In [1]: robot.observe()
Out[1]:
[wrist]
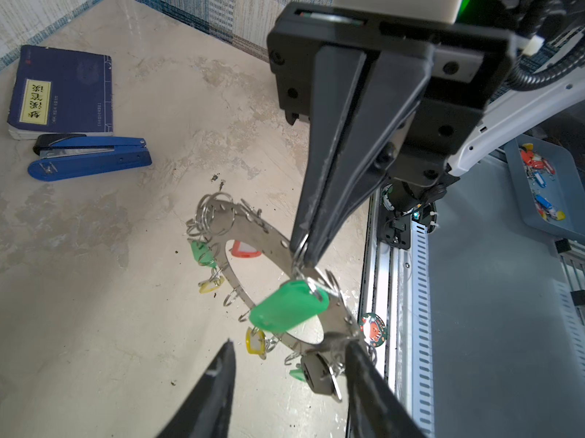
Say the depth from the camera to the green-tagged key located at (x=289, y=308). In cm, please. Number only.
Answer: 10.9
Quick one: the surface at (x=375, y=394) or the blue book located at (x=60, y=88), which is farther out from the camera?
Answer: blue book located at (x=60, y=88)
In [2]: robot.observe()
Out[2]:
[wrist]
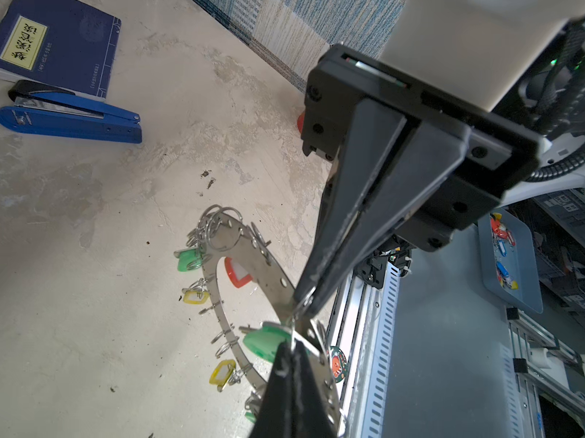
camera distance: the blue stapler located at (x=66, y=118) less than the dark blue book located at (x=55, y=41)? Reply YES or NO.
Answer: YES.
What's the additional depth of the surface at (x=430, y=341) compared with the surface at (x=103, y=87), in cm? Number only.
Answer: 13.7
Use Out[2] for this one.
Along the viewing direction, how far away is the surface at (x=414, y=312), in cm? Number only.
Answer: 53.1
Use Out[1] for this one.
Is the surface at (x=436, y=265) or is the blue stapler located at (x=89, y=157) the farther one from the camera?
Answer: surface at (x=436, y=265)
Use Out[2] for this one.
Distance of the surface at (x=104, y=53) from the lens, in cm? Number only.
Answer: 40.8
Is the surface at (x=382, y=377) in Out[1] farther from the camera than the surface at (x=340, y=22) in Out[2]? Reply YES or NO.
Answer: NO.
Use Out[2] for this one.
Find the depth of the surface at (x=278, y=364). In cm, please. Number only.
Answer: 8.0
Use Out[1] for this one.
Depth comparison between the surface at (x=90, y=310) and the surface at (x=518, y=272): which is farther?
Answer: surface at (x=518, y=272)
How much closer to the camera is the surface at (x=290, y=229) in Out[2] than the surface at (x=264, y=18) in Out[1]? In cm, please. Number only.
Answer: 13.5
